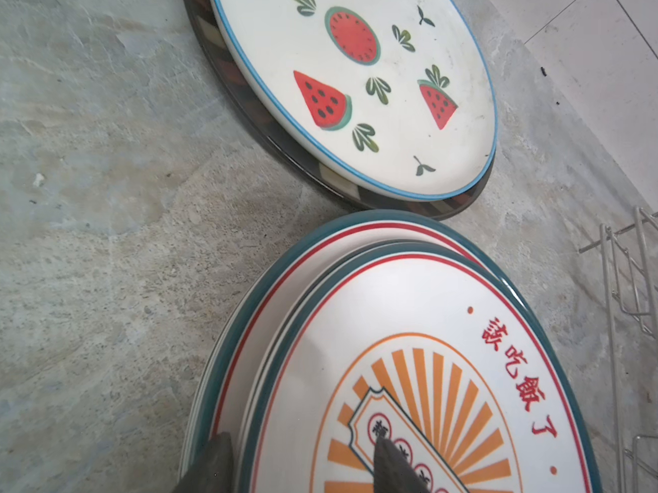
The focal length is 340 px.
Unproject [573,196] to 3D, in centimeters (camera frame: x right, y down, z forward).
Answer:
(24.3, -4.5, 36.0)

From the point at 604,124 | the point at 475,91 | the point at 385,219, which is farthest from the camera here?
the point at 604,124

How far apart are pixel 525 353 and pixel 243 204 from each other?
159 mm

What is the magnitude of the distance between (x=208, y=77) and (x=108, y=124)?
56 millimetres

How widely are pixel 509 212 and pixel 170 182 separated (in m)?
0.259

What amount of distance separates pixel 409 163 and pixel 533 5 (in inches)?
14.49

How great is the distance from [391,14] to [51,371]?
275 millimetres

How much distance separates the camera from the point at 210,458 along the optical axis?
0.076 m

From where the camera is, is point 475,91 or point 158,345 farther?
point 475,91

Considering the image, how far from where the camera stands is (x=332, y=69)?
0.640ft

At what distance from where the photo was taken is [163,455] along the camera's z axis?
0.368 feet

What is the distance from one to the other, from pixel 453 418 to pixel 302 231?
0.107m

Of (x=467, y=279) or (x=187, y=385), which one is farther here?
(x=467, y=279)

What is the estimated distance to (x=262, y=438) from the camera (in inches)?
3.63

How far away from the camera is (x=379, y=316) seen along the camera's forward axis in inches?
5.49

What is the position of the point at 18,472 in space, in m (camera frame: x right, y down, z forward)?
(-0.094, 0.064, 0.092)

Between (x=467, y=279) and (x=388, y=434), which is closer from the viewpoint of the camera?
(x=388, y=434)

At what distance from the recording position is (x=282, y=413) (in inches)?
4.04

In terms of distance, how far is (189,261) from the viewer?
0.451ft

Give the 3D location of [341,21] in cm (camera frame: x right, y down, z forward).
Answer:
(0.6, -12.9, 21.3)

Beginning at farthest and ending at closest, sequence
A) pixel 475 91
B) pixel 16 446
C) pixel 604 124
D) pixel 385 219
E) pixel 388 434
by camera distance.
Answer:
1. pixel 604 124
2. pixel 475 91
3. pixel 385 219
4. pixel 388 434
5. pixel 16 446

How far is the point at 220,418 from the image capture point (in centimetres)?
9.3

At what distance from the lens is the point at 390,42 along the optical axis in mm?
234
